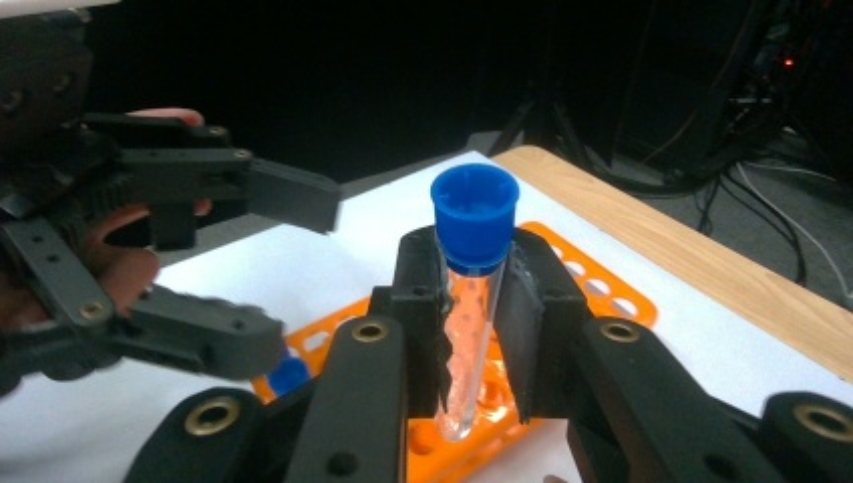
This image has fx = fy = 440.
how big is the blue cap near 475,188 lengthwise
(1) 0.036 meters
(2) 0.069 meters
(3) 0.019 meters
3
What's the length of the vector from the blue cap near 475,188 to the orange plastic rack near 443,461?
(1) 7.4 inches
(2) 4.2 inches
1
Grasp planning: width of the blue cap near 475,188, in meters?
0.013 meters
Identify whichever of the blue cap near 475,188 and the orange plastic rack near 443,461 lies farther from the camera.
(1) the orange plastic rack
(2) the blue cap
1
